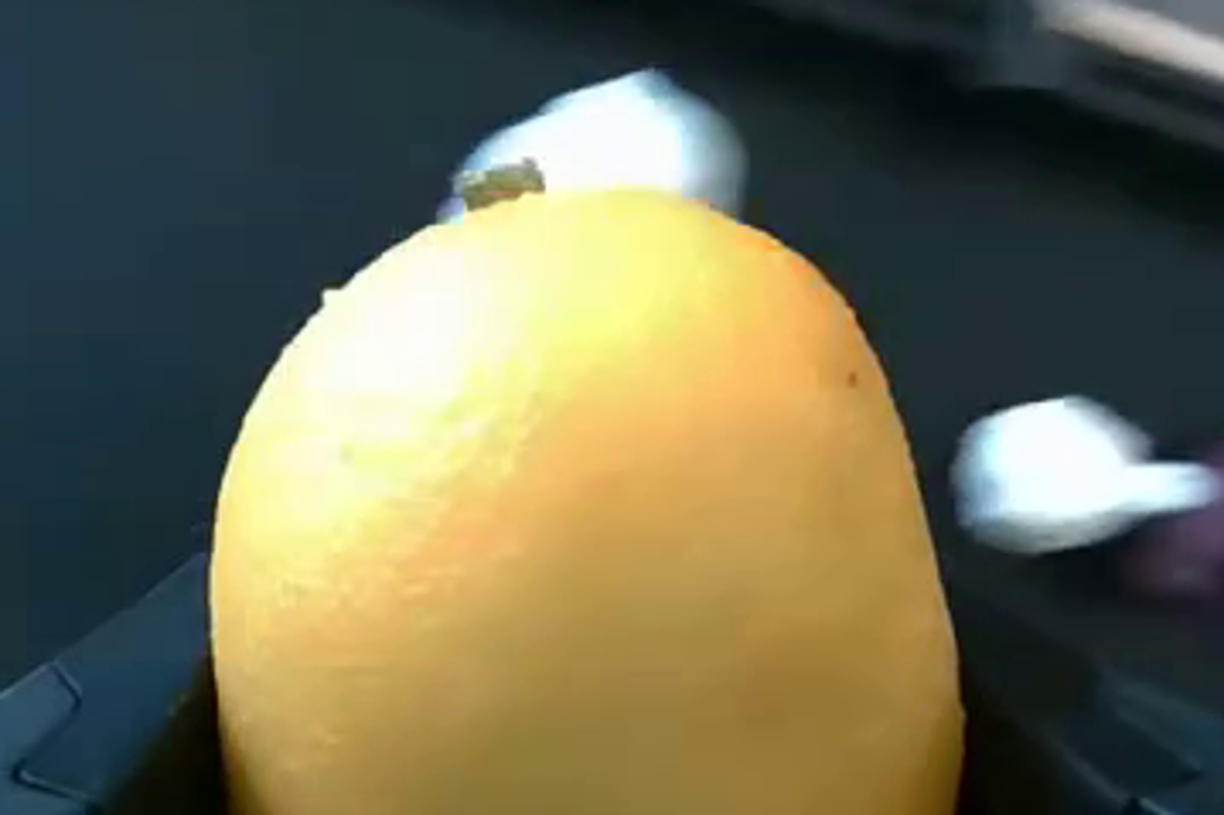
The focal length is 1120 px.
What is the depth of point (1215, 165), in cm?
29.1
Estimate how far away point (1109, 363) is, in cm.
28.0
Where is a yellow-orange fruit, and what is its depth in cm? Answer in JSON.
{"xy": [584, 608], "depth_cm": 6.4}
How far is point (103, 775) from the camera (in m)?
0.062
